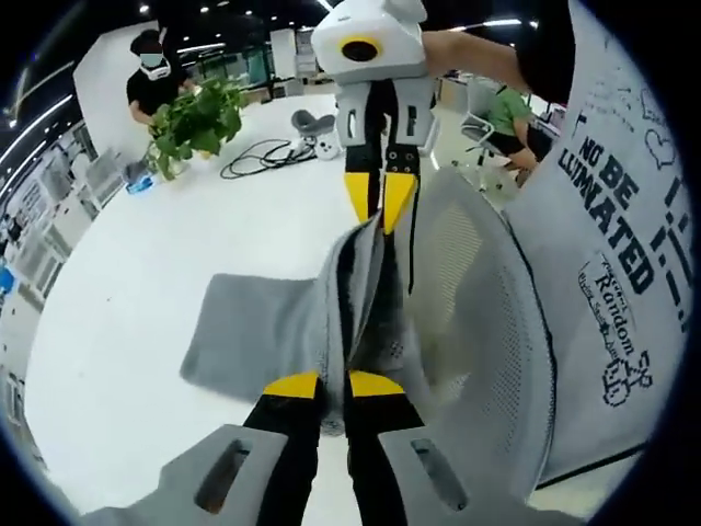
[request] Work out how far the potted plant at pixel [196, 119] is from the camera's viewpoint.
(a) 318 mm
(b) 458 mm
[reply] b
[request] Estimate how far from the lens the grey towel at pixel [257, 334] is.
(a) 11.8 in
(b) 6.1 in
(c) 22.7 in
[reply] a
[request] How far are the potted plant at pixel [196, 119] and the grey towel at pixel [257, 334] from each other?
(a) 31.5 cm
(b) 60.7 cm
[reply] b
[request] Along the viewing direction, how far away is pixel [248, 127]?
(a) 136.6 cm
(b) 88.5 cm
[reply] b
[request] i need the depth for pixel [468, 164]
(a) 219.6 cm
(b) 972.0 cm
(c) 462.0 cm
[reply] a
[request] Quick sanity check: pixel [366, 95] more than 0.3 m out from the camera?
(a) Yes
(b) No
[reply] b
